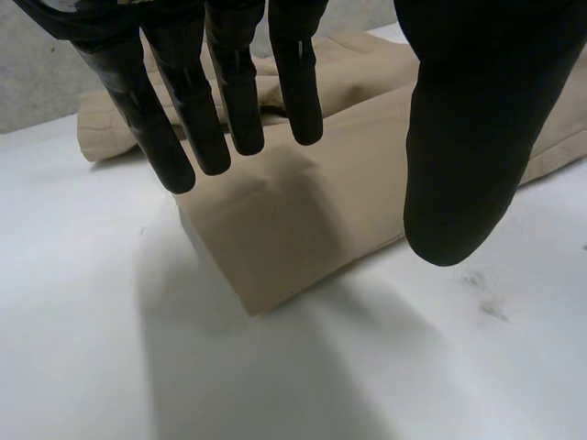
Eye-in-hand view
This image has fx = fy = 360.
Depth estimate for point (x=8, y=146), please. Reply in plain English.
From the look of it, point (x=8, y=146) is 20.2 in from the camera.
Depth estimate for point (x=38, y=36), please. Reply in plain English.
From the look of it, point (x=38, y=36) is 22.1 in from the camera.
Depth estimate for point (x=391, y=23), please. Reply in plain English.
From the look of it, point (x=391, y=23) is 31.7 in from the camera.
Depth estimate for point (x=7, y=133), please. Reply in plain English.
From the look of it, point (x=7, y=133) is 23.4 in from the camera.
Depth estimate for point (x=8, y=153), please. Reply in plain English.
From the look of it, point (x=8, y=153) is 19.0 in from the camera.
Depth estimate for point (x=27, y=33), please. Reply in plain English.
From the look of it, point (x=27, y=33) is 21.9 in from the camera.
